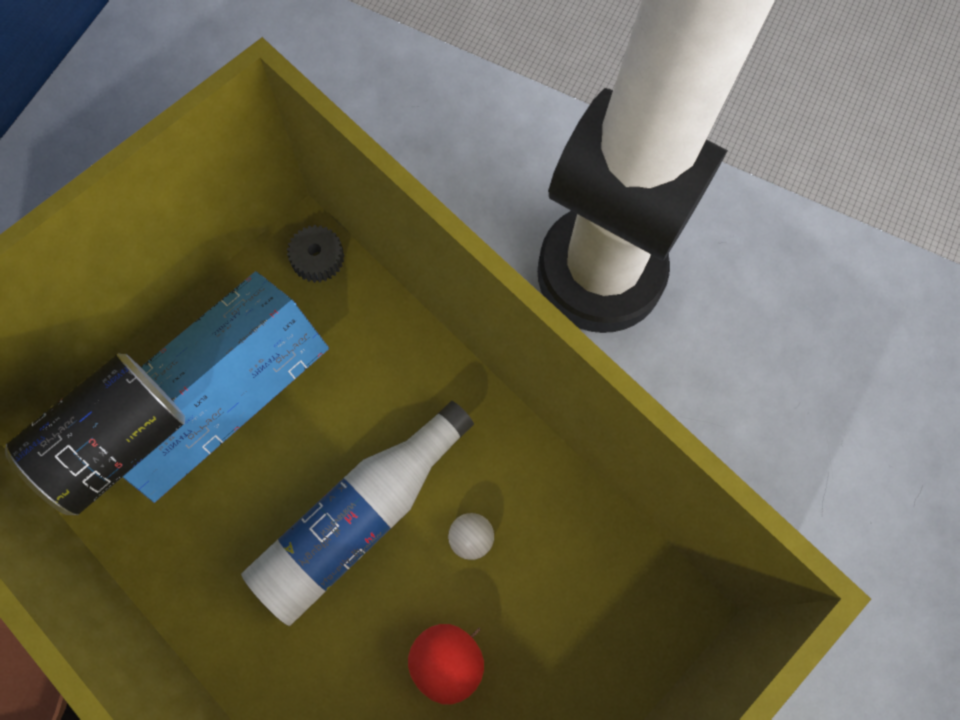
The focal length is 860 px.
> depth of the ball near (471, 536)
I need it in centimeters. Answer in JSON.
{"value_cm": 73.5}
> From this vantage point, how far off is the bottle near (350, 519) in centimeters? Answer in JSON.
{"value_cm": 71.8}
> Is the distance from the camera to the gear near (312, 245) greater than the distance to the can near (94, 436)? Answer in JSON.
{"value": true}
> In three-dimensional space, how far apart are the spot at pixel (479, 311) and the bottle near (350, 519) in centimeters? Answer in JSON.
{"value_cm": 20.4}
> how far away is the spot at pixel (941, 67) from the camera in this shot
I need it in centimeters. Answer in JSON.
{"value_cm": 200.4}
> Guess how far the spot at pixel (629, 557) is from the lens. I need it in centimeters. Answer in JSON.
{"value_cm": 77.0}
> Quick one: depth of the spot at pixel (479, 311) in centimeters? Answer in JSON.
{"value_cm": 71.0}
